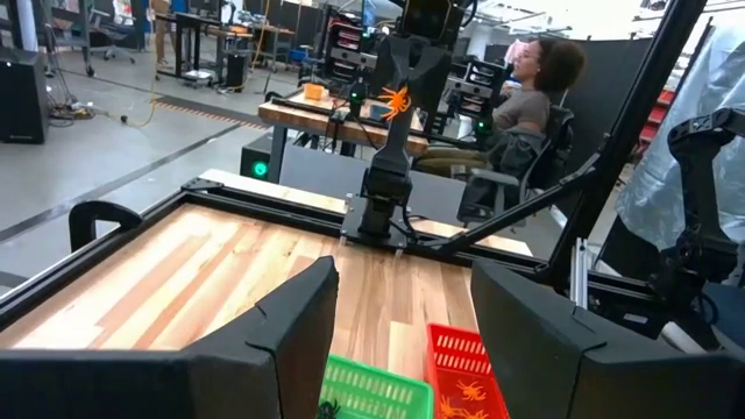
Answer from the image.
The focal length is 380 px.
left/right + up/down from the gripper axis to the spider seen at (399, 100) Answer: 0.012 metres right; 0.034 metres up
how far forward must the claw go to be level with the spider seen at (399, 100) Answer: 0.262 metres
